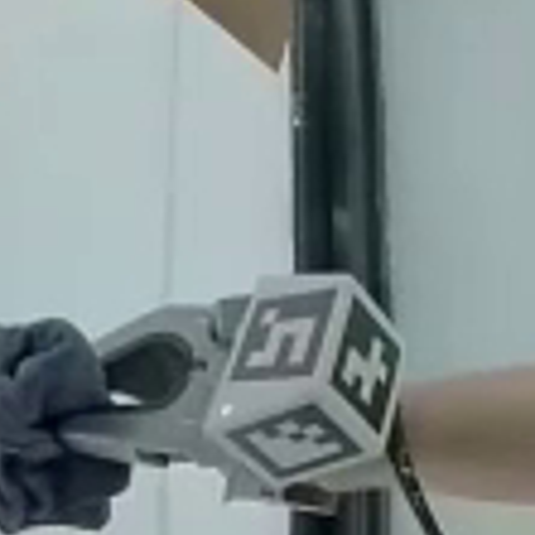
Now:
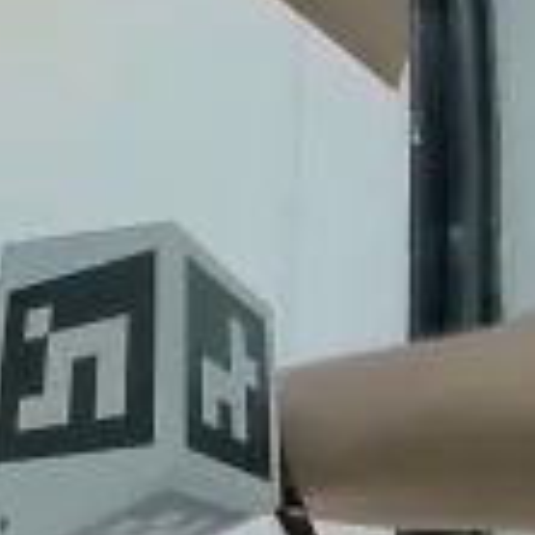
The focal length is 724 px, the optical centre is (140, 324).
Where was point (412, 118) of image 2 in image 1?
[293, 98]
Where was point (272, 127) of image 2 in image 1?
[142, 109]
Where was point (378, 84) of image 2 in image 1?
[256, 62]
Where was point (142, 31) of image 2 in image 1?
out of view
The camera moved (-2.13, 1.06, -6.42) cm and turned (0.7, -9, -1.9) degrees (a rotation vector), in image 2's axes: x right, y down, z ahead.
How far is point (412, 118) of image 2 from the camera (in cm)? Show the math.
Match in image 1: (293, 98)
Lens distortion: too large to triangulate
Depth by eye: about 85.5 cm
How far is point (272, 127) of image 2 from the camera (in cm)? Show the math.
Match in image 1: (142, 109)
Lens distortion: small
Without the rotation = (142, 109) rotated by (-0.7, 9, 1.9) degrees = (264, 118)
Disparity in y = 118 - 127 = -9 px, too small to triangulate
Depth by eye: about 64.8 cm
